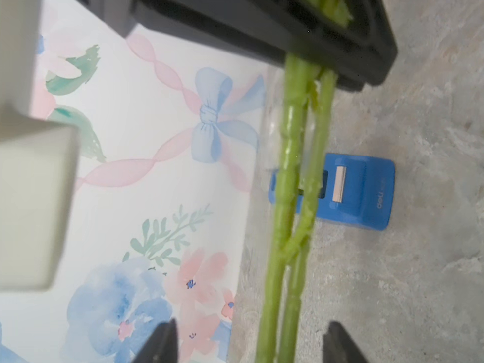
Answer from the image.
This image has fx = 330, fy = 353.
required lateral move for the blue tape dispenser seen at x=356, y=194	Right
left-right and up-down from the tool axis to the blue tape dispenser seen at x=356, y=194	Right 7.9 cm, down 5.3 cm
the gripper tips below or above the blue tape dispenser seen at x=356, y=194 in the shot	Below
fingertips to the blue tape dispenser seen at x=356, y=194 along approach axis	14.2 cm
